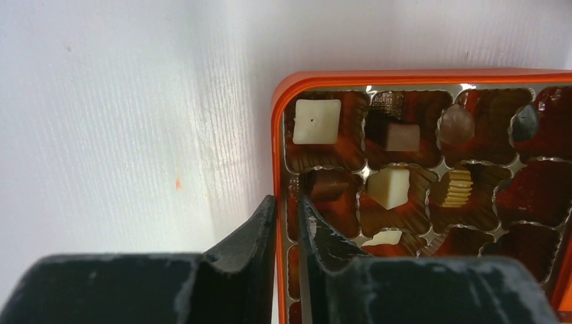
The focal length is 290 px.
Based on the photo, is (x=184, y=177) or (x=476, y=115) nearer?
(x=476, y=115)

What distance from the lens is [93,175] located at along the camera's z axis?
195mm

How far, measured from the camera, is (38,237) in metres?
0.208

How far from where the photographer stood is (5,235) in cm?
20.6

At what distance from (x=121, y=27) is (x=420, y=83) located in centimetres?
16.7

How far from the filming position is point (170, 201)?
206 millimetres

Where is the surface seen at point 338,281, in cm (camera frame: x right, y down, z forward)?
(0.7, 1.6, 4.1)

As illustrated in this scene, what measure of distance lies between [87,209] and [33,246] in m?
0.053

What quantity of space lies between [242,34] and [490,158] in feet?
0.542

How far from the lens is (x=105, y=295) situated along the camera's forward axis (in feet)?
0.101

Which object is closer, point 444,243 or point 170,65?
point 170,65

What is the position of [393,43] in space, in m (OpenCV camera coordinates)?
(0.064, -0.074, 0.179)

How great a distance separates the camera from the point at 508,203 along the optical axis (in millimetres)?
192

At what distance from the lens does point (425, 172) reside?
0.173 metres

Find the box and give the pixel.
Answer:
(405, 75)

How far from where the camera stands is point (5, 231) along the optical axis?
0.673ft

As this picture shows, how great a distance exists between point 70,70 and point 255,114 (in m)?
0.113
